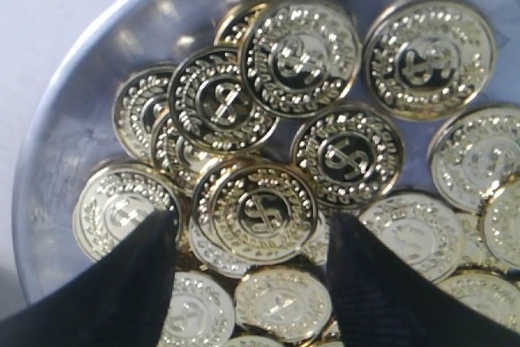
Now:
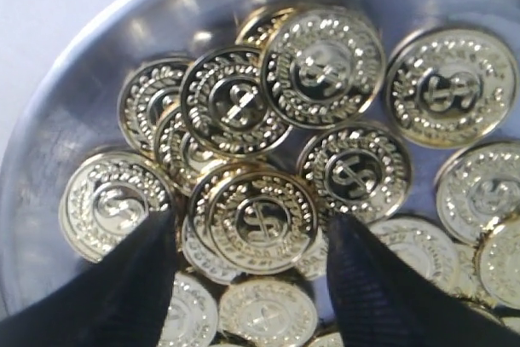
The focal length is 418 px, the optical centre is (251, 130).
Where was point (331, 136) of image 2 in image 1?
[318, 123]
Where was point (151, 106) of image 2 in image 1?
[143, 116]
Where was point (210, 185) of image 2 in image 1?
[209, 184]
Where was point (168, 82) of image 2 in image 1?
[156, 90]
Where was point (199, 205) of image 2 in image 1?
[202, 205]
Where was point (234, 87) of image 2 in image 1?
[218, 87]
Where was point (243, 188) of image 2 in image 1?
[240, 183]
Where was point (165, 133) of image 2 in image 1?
[160, 139]
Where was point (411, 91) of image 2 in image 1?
[389, 69]
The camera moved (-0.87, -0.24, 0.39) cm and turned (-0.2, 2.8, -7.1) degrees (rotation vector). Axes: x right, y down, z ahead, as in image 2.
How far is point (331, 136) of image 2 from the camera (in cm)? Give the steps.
Same point in image 1: (318, 123)
Lens distortion: small
With the camera's turn undone = (318, 123) rotated by (0.2, -2.8, 7.1) degrees = (298, 129)
Parallax in x = 298 - 331 = -33 px
Pixels from centre = 298 - 251 = 47 px
Depth = (focal length * move right - pixels from centre * move ahead) / parallax = (418 * (-0.87) - 47 * 0.39) / (-33) = (-363.66 - 18.33) / (-33) = -381.99 / (-33) = 11.6 cm
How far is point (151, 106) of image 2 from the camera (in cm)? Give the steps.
Same point in image 1: (143, 116)
Lens distortion: small
With the camera's turn undone = (143, 116) rotated by (0.2, -2.8, 7.1) degrees = (124, 100)
Parallax in x = 124 - 151 = -27 px
Pixels from centre = 124 - 251 = -127 px
Depth = (focal length * move right - pixels from centre * move ahead) / parallax = (418 * (-0.87) - (-127) * 0.39) / (-27) = (-363.66 - (-49.53)) / (-27) = -314.13 / (-27) = 11.6 cm
